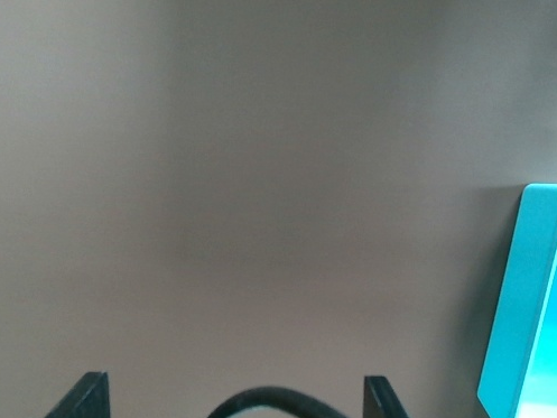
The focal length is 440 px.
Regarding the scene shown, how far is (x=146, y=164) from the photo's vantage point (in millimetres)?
485

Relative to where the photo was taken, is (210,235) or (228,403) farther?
(210,235)

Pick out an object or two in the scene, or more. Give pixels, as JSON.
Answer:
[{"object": "black cable", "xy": [299, 405]}]

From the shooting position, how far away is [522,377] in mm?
439

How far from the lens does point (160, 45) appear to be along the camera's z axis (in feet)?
1.527

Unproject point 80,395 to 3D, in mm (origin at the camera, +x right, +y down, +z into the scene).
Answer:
(-60, 57, 128)

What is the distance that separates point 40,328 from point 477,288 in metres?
0.528

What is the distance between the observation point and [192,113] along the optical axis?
1.563ft

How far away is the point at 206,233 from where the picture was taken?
49.8 cm

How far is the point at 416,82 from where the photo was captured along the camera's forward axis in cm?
47.5

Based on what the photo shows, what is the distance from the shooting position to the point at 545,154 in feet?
1.602

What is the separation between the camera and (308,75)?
472mm

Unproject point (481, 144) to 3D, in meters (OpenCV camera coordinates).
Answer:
(0.224, -0.072, 0.486)

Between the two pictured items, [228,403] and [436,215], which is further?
[436,215]

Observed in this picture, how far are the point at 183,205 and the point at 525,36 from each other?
1.354 feet

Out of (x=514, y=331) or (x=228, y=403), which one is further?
(x=514, y=331)

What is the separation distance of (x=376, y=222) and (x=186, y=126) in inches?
9.39

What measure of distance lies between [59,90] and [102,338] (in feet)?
0.963
